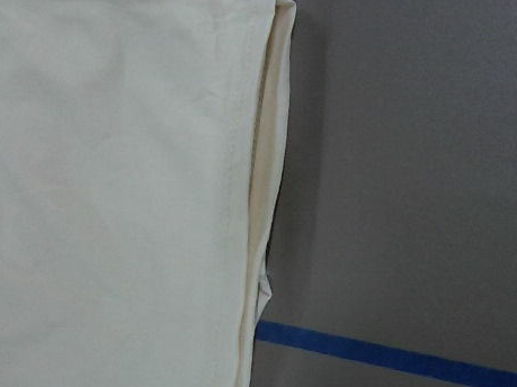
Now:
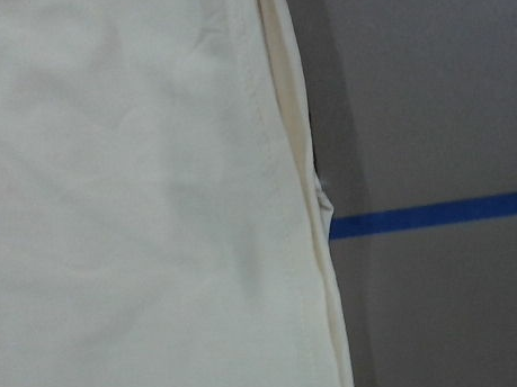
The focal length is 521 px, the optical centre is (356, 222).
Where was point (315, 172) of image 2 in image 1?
[265, 260]
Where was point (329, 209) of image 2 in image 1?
[267, 295]
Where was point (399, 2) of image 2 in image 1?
[386, 128]
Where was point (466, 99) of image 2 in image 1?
[420, 237]
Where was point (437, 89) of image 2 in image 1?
[397, 218]
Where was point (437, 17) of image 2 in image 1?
[416, 154]
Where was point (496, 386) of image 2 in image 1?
out of view
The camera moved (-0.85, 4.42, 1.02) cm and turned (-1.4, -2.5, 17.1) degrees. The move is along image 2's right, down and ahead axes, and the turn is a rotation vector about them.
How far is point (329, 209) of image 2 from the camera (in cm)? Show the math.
Same point in image 1: (267, 295)
Lens distortion: small
Without the rotation = (267, 295) rotated by (1.4, 2.5, -17.1) degrees = (313, 301)
Parallax in y = 301 − 209 = 92 px
Pixels from centre = 301 − 222 = 79 px
Depth = (focal length × move down − pixels from centre × move ahead) ÷ parallax = (521 × 4.42 − 79 × 1.02) ÷ 92 = (2302.82 − 80.58) ÷ 92 = 2222.24 ÷ 92 = 24.2 cm
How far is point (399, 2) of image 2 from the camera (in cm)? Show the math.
Same point in image 1: (386, 128)
Lens distortion: small
Without the rotation = (386, 128) rotated by (1.4, 2.5, -17.1) degrees = (378, 107)
Parallax in y = 107 − 2 = 105 px
Pixels from centre = 107 − 222 = -115 px
Depth = (focal length × move down − pixels from centre × move ahead) ÷ parallax = (521 × 4.42 − (-115) × 1.02) ÷ 105 = (2302.82 − (-117.3)) ÷ 105 = 2420.12 ÷ 105 = 23.0 cm
